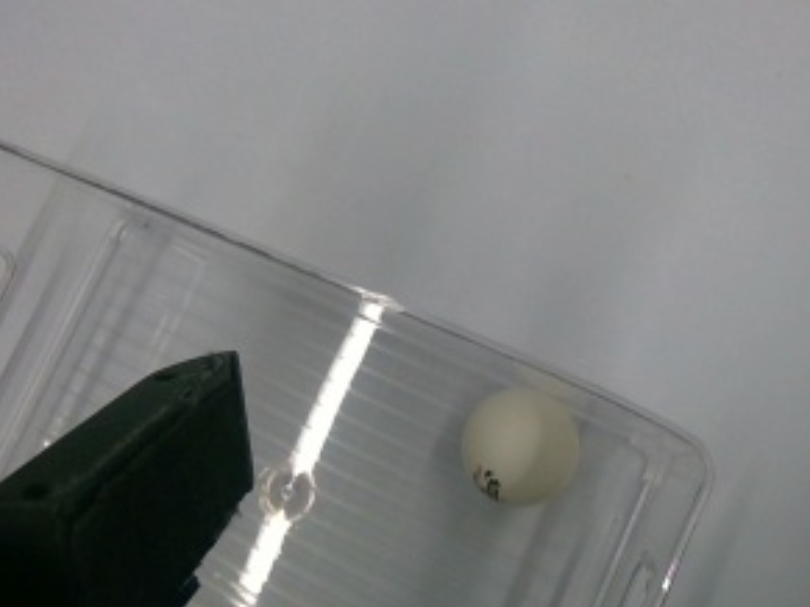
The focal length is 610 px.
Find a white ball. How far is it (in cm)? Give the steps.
Pixel: (521, 438)
Edge pixels: (463, 446), (577, 446)
Size in pixels = 577 − 463 = 114 px
Real size ≈ 3.8 cm
Distance = focal length × real size ÷ size in pixels = 610 × 3.8 ÷ 114 = 20.3 cm
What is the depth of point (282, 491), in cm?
24.6
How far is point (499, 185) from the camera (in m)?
0.25
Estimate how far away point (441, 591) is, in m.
0.23
